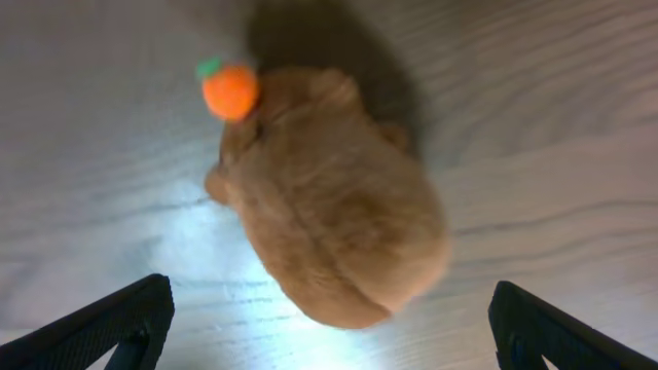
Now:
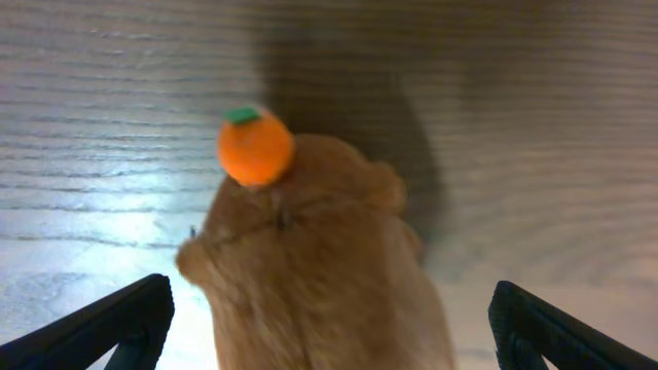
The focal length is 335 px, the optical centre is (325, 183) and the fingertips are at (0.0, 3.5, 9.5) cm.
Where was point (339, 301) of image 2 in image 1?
[313, 174]
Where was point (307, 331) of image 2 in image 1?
[294, 199]
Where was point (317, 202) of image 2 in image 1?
[284, 113]
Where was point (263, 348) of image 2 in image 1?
[268, 220]
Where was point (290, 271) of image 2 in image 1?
[275, 165]
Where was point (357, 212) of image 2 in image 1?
[315, 112]
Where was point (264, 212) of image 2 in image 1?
[250, 132]
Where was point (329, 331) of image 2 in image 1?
[310, 195]
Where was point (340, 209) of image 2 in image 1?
[302, 113]
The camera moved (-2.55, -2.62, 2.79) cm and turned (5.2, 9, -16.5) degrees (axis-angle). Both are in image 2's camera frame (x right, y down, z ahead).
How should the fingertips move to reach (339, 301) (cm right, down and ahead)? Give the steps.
Same point in image 1: (313, 174)
Lens distortion: small
With the camera's turn undone = (313, 174) rotated by (-5.2, -9, 16.5) degrees = (259, 193)
Shift in y = 193 - 301 = -108 px
Pixels from centre = 193 - 183 = 10 px
Depth = (focal length * move down - pixels from centre * move ahead) / shift = (335 * (-2.62) - 10 * 2.79) / (-108) = (-877.7 - 27.9) / (-108) = -905.6 / (-108) = 8.4 cm
Right of the camera = (x - centre x) * depth / focal length = (339 - 325) * 8.4 / 335 = 0.4 cm
Down from the camera = (y - centre y) * depth / focal length = (301 - 183) * 8.4 / 335 = 3.0 cm
From the fingertips = (right, down, depth) - fingertips = (0.4, 3.0, 8.4) - (0.0, 3.5, 9.5) = (0.4, -0.5, -1.1) cm
Between the fingers? yes
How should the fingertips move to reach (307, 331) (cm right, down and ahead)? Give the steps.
Same point in image 1: (294, 199)
Lens distortion: small
With the camera's turn undone = (294, 199) rotated by (-5.2, -9, 16.5) degrees = (232, 213)
Shift in y = 213 - 331 = -118 px
Pixels from centre = 213 - 183 = 30 px
Depth = (focal length * move down - pixels from centre * move ahead) / shift = (335 * (-2.62) - 30 * 2.79) / (-118) = (-877.7 - 83.7) / (-118) = -961.4 / (-118) = 8.1 cm
Right of the camera = (x - centre x) * depth / focal length = (307 - 325) * 8.1 / 335 = -0.4 cm
Down from the camera = (y - centre y) * depth / focal length = (331 - 183) * 8.1 / 335 = 3.6 cm
From the fingertips = (right, down, depth) - fingertips = (-0.4, 3.6, 8.1) - (0.0, 3.5, 9.5) = (-0.4, 0.1, -1.4) cm
Between the fingers? yes
